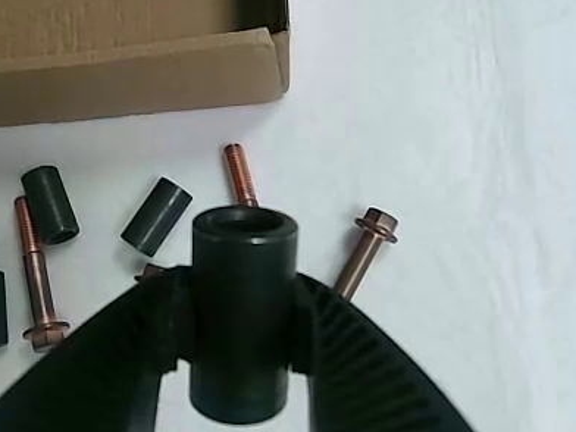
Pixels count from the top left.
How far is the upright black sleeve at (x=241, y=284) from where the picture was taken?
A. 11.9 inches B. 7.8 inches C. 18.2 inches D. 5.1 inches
D.

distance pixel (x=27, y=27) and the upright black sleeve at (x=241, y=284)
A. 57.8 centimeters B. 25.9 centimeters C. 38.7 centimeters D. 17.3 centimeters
B.

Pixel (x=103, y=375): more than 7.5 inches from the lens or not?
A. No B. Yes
A.

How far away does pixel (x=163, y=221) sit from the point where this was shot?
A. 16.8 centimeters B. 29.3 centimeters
B.

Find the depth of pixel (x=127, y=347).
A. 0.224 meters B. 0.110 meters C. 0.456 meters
B.

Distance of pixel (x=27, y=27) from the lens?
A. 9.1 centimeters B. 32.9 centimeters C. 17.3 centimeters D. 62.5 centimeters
B.

